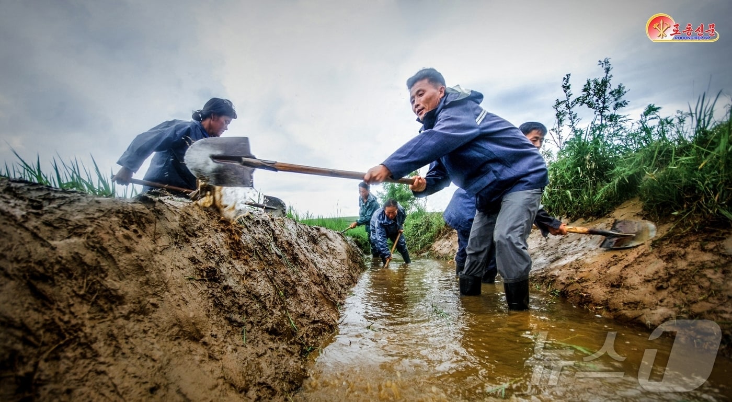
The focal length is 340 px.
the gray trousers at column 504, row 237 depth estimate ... 1.70 m
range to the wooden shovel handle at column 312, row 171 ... 1.77 m
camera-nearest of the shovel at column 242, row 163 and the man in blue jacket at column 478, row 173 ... the shovel
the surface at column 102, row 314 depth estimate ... 0.87 m
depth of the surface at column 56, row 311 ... 0.81 m
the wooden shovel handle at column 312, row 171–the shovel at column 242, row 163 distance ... 0.35 m
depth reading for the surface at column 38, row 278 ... 0.81 m
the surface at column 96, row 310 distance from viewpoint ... 0.86 m
